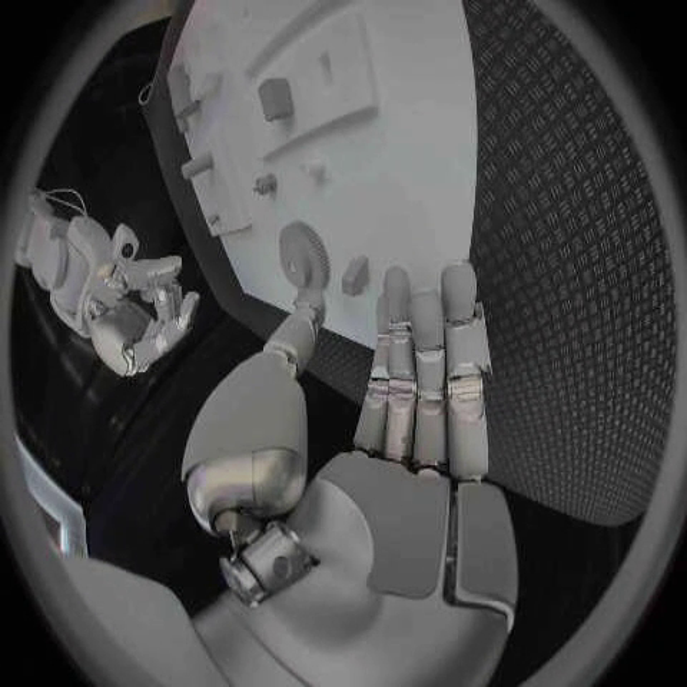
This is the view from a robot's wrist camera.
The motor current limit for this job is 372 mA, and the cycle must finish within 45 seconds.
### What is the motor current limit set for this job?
The motor current limit is 372 mA.

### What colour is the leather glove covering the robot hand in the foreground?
The robot hand isn't wearing a leather glove; its jointed fingers and hard grey panels are exposed.

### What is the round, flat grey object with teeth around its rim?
It is a gear wheel.

### between the gear at (304,254) and the surface at (235,327) which is further from camera
The surface at (235,327) is the farther one.

### Estimate the camera's range to the surface at (211,196).
It's about 19.9 cm away.

### From the camera, how far is the surface at (342,221)?
The surface at (342,221) sits about 13.1 cm away.

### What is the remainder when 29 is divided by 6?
Five

### Is the surface at (421,140) more in the foreground than the surface at (488,388)?
yes

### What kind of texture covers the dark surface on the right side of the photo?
A woven, basket-like pattern

